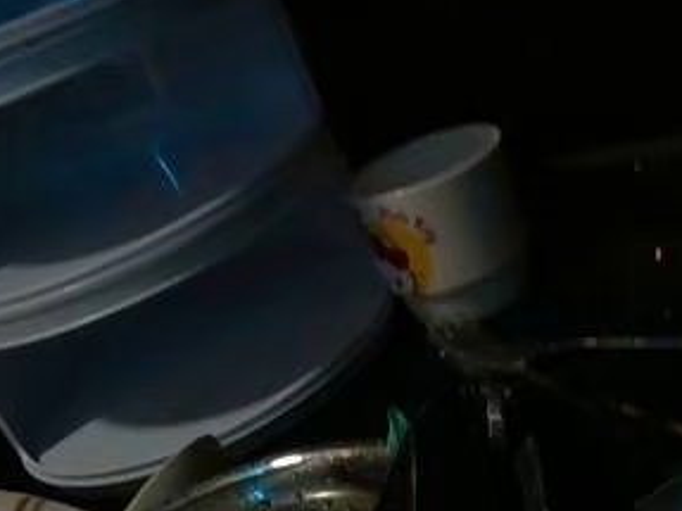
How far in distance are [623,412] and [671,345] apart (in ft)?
0.136

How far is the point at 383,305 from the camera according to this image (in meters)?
0.498

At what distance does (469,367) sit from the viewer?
17.27 inches

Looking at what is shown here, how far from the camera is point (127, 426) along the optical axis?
1.619 ft

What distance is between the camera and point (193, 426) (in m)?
0.462

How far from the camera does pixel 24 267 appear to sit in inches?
17.96

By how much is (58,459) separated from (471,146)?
0.877ft

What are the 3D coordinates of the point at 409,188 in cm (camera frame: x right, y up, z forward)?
(3.2, 3.2, 45.4)

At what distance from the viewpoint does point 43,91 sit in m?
0.411

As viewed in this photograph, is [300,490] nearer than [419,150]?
Yes

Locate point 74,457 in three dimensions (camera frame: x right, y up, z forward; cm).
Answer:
(-13.6, -10.3, 49.9)

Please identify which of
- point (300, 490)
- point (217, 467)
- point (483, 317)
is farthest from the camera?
point (483, 317)

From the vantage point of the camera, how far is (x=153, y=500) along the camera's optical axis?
339mm

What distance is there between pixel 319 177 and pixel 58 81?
13.1 centimetres

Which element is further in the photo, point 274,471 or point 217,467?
point 217,467

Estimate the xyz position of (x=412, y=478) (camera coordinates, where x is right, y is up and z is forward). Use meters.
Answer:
(0.006, -0.020, 0.086)

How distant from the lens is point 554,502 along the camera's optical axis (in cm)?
7.8

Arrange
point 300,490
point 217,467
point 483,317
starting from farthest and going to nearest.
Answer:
point 483,317, point 217,467, point 300,490

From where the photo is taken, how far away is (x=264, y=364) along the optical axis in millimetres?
473

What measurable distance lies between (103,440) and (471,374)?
195 millimetres

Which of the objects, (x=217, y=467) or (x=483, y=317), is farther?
(x=483, y=317)

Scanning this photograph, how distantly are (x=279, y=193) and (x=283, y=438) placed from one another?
0.379 ft

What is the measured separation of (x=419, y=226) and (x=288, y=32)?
121 mm
